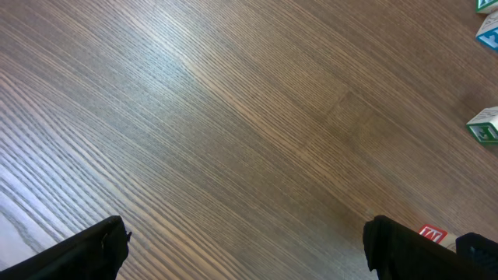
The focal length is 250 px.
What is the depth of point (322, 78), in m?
0.282
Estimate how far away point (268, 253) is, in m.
0.272
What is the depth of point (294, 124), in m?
0.279
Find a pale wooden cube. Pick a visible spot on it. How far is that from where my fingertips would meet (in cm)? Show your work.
Where the fingertips would meet: at (248, 229), depth: about 9.5 cm
Pale wooden cube: at (483, 124), depth: about 27.1 cm
Ahead = object depth - fingertip depth = 27.1 - 9.5 = 17.6 cm
Right of the fingertips: about 25.4 cm
Down from the fingertips: about -5.1 cm
Total distance = sqrt(ahead^2 + right^2 + down^2) = sqrt(17.6^2 + 25.4^2 + (-5.1)^2) = 31.3 cm
